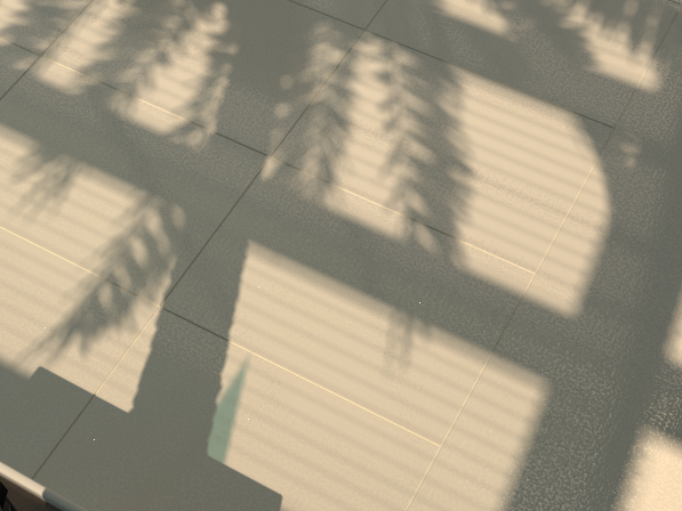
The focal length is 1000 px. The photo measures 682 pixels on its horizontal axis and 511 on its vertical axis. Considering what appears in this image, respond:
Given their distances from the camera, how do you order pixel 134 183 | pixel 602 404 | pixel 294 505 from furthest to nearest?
pixel 134 183, pixel 602 404, pixel 294 505

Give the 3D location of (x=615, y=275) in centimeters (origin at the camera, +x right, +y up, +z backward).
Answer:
(101, -8, -383)

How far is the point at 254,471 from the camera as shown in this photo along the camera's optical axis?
10.7ft

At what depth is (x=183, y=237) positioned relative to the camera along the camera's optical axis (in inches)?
150

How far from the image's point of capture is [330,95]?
4286mm

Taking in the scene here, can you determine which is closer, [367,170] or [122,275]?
[122,275]

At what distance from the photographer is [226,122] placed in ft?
13.7

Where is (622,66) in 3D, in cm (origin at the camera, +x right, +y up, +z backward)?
(117, 78, -447)

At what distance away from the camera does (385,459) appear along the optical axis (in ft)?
10.9

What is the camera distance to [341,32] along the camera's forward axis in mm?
4503

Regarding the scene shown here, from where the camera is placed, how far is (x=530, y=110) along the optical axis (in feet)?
14.1

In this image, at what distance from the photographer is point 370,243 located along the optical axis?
3.85 meters

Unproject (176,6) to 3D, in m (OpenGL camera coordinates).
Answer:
(-0.73, 1.09, -4.54)

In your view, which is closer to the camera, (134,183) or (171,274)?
(171,274)

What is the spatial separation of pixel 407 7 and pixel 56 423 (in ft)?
8.02

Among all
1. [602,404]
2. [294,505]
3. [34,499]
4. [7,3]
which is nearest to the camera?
[34,499]

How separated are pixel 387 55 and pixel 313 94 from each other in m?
0.39

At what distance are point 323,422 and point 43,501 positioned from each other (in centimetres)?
113

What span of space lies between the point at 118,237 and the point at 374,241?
98 centimetres

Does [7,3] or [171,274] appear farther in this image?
[7,3]

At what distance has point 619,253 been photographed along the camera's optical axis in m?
3.89

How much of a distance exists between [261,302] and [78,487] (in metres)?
0.96

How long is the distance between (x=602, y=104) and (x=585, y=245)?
0.73 m
